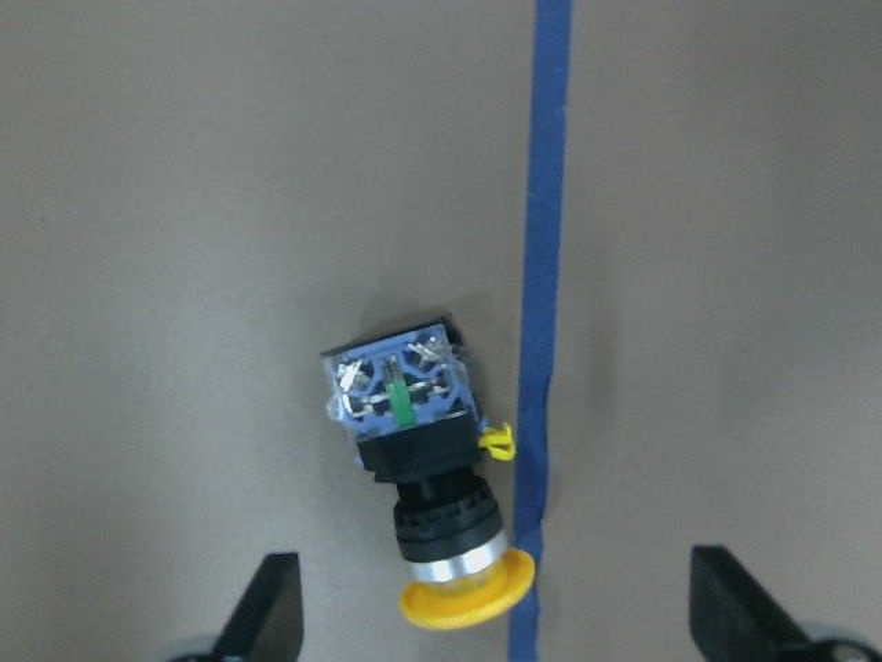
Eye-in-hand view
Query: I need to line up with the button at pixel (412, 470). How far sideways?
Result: 2.0 centimetres to the left.
